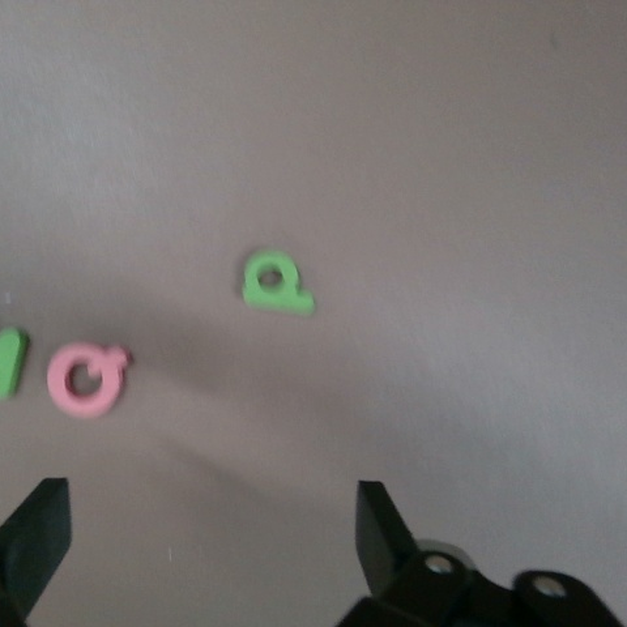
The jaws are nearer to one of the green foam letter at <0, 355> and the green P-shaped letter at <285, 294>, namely the green P-shaped letter.
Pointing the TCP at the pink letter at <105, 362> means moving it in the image up.
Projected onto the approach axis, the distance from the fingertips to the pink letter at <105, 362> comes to 7.0 cm.
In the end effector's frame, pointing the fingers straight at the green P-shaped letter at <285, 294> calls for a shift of 2.9 cm to the right and 6.7 cm up.
